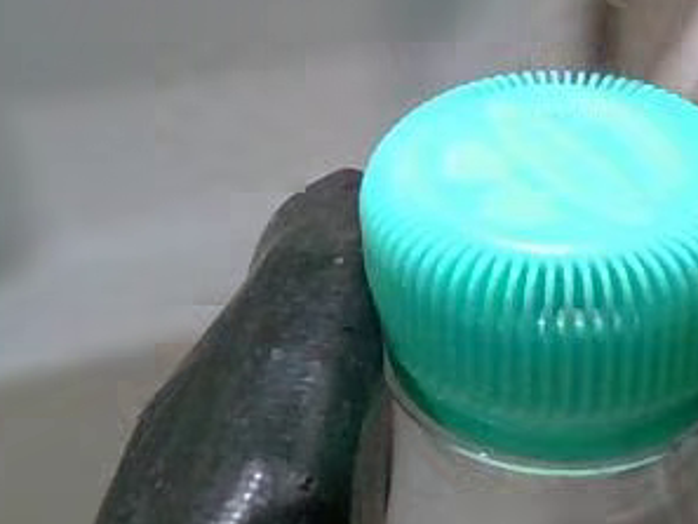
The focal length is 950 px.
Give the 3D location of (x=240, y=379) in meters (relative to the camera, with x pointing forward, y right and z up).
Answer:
(0.065, -0.007, -0.007)

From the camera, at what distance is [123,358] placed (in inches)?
15.03

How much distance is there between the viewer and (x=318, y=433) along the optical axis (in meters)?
0.061

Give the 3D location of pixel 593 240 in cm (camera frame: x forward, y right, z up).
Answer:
(6.4, 1.7, 0.1)

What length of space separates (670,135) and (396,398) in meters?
0.030

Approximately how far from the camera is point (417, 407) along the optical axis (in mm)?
73

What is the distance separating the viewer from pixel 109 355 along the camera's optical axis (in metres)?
0.381

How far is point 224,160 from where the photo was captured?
412 mm

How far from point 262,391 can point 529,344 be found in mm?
18

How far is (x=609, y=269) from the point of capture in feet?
0.205

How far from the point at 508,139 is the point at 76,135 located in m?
0.343

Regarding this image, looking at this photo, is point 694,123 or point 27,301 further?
point 27,301

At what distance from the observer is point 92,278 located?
409 mm

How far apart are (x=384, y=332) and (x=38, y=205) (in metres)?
0.357

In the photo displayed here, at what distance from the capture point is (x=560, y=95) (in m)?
0.079

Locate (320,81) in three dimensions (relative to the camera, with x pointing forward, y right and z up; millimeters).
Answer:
(403, -12, 77)

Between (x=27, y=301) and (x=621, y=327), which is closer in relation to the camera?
(x=621, y=327)

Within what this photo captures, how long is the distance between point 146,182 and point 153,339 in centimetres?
6.9

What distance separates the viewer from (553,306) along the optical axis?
0.206 feet
